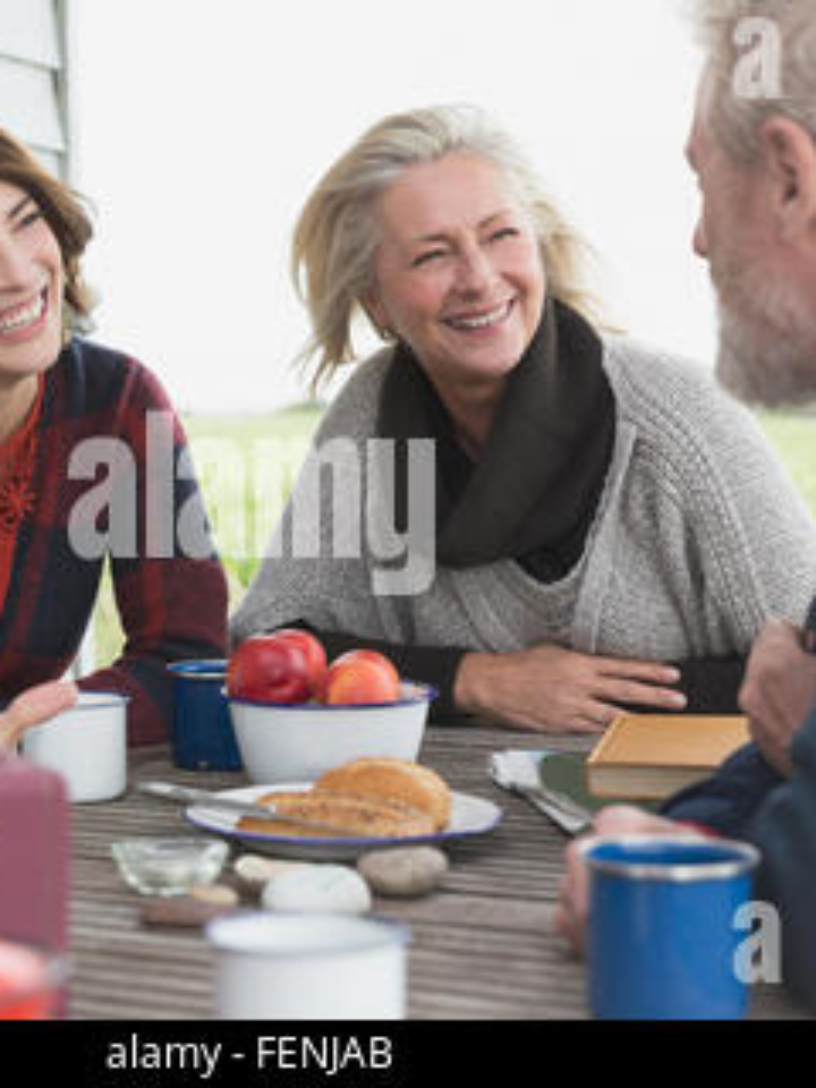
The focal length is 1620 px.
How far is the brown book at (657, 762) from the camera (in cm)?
147.6
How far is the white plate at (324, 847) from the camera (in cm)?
139.5
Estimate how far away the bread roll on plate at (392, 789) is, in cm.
143.1
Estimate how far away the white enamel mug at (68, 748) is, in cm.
163.9
